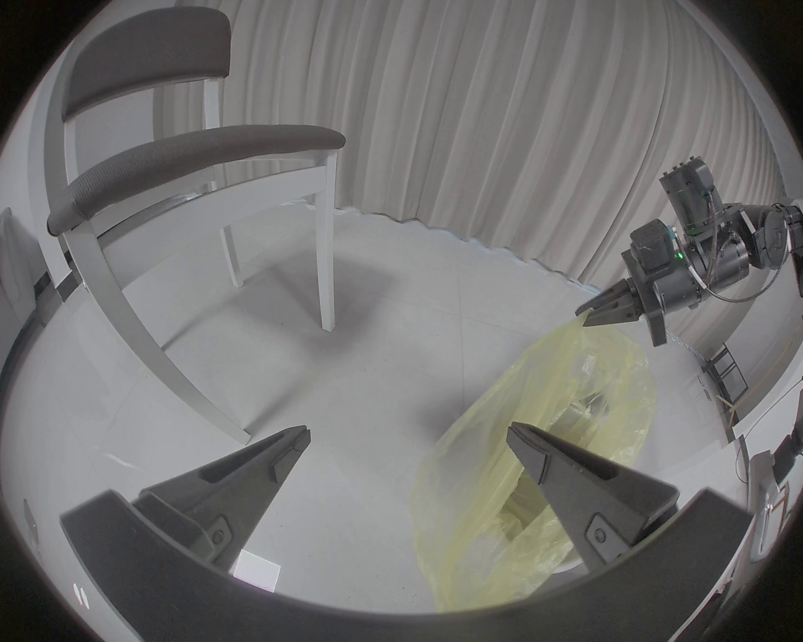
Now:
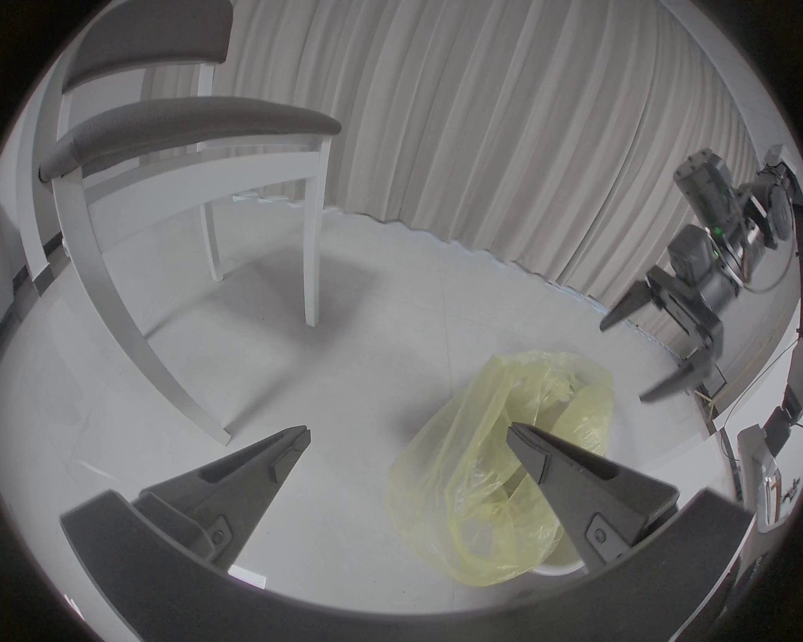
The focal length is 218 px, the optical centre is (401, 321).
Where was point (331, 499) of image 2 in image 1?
[342, 497]
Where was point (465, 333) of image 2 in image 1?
[481, 336]
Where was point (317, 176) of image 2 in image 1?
[325, 190]
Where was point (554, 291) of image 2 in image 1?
[576, 290]
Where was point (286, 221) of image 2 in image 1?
[304, 224]
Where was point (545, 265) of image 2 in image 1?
[566, 263]
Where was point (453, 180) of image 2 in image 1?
[470, 177]
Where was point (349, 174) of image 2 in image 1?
[365, 175]
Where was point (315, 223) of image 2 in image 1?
[327, 234]
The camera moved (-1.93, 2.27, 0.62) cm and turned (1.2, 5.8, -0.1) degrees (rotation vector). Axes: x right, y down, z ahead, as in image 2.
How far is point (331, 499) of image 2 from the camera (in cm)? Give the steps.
Same point in image 1: (342, 497)
Lens distortion: too large to triangulate
Depth ~ 26.8 cm
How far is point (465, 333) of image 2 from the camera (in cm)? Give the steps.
Same point in image 1: (481, 336)
Lens distortion: small
With the camera's turn undone = (481, 336) rotated by (-1.2, -5.8, 0.1) degrees = (457, 340)
Shift in x = 457 - 465 = -8 px, too small to triangulate
Depth ~ 66.2 cm
